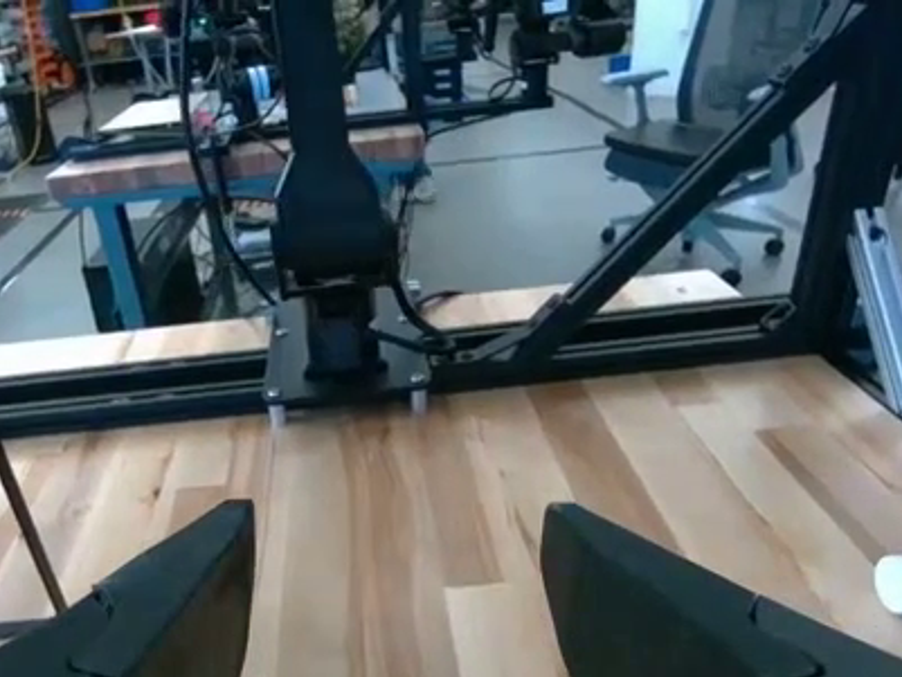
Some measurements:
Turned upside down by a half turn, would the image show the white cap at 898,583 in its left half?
yes
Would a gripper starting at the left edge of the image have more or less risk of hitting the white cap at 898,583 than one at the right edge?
less
